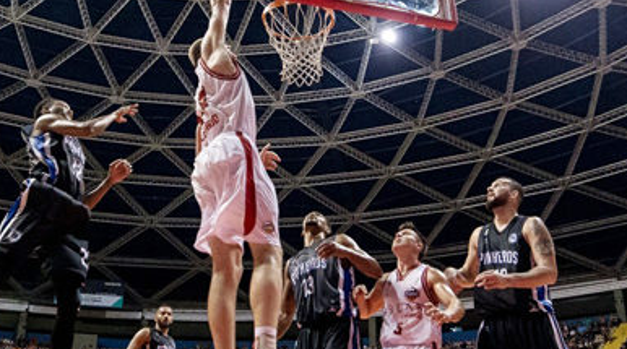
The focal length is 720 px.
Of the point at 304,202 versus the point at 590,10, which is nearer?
the point at 590,10

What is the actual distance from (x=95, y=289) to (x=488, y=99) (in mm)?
22086

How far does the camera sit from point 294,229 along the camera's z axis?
33.2m

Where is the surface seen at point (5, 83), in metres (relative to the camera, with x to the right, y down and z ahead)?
(-10.39, -3.07, 23.78)

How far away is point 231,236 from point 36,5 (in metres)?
18.9

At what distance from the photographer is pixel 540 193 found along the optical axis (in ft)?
96.8

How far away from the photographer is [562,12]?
2076 centimetres

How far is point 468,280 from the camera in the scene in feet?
17.8

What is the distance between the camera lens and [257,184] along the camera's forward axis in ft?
14.2

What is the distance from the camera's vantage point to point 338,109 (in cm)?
2549

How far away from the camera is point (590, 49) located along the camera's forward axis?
22.2 m

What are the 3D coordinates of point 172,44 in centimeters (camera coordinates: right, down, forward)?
(-447, -412, 2256)

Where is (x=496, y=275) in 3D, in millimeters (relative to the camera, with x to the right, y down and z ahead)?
(1186, 656, 4714)

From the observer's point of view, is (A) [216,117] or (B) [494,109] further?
(B) [494,109]

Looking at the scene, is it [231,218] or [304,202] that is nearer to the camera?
[231,218]

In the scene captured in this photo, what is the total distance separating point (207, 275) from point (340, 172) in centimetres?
1151

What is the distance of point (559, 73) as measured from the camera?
2332cm

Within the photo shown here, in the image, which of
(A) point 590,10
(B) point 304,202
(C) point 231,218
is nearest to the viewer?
(C) point 231,218

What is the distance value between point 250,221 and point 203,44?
1.33 metres

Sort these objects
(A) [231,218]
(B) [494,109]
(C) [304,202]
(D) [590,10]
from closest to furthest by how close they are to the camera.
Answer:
(A) [231,218] < (D) [590,10] < (B) [494,109] < (C) [304,202]

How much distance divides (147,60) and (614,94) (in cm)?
1544

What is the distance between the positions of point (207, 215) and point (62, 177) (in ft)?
6.03

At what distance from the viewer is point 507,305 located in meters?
5.28
